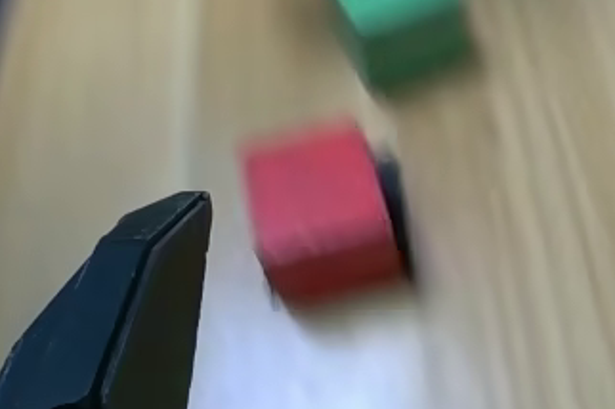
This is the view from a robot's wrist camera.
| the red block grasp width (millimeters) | 38 |
